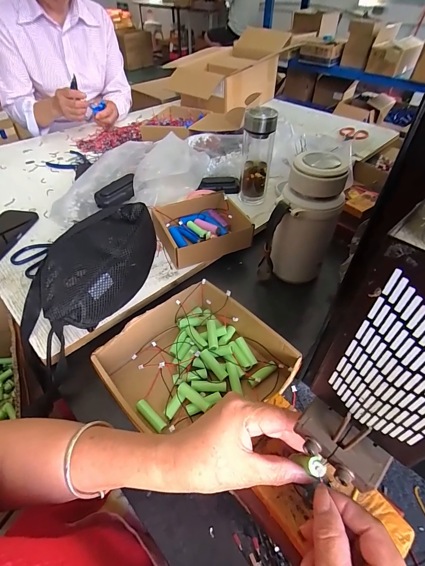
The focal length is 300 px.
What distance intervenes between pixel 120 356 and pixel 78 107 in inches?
32.23

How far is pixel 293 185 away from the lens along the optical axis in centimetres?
45.1

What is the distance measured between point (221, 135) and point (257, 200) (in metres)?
0.255

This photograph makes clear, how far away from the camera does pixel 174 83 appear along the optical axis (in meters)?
1.181

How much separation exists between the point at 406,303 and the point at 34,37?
1.421 metres

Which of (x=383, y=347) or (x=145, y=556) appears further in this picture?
(x=145, y=556)

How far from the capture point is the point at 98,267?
17.83 inches

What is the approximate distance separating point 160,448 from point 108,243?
1.069 ft

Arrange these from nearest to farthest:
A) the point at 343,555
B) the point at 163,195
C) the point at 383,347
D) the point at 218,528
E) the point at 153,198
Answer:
the point at 383,347, the point at 343,555, the point at 218,528, the point at 153,198, the point at 163,195

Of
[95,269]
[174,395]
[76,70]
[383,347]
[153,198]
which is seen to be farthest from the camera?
[76,70]

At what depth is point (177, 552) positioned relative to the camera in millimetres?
303

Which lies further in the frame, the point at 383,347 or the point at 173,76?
the point at 173,76

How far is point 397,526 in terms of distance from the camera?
0.241 m

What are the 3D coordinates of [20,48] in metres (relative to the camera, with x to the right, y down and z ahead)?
(-0.699, -0.857, 1.083)

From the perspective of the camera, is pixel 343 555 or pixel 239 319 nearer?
pixel 343 555

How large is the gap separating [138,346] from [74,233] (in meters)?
0.208

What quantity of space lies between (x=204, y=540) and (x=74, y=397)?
0.800ft

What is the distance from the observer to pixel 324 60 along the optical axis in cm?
229.6

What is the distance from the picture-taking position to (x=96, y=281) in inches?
16.53

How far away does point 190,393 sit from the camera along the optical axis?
1.319 feet

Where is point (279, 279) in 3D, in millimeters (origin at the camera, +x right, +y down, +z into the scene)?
(126, -6, 560)

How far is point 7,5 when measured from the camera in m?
0.953

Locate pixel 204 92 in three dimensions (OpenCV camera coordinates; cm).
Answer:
(-3.2, -80.0, 124.4)
